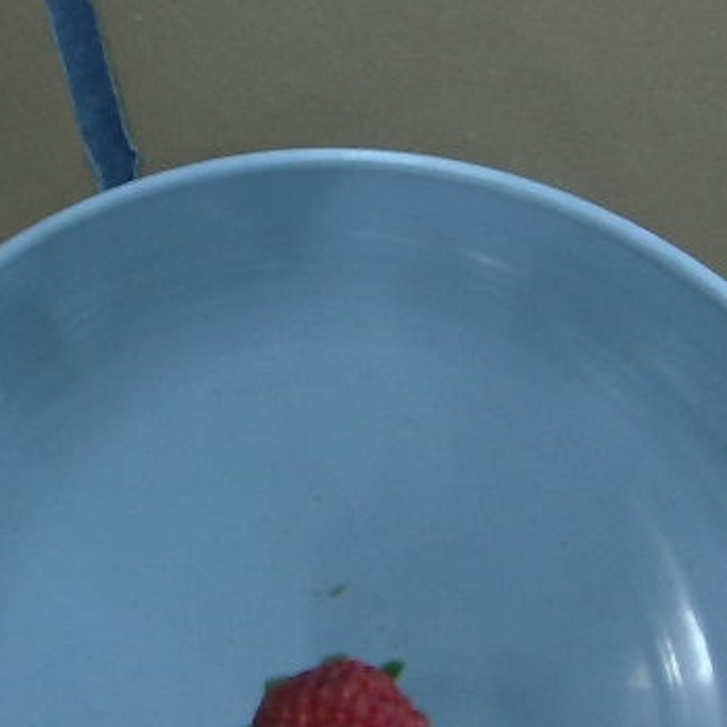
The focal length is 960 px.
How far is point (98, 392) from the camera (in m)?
0.179
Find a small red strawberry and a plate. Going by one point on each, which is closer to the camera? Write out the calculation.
Small red strawberry: at (338, 719), depth ≈ 13.0 cm
Plate: at (265, 413), depth ≈ 17.8 cm
Comparison: 13.0 < 17.8
Closer to the camera: small red strawberry
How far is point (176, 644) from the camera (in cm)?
17.5
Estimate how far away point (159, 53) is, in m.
0.193
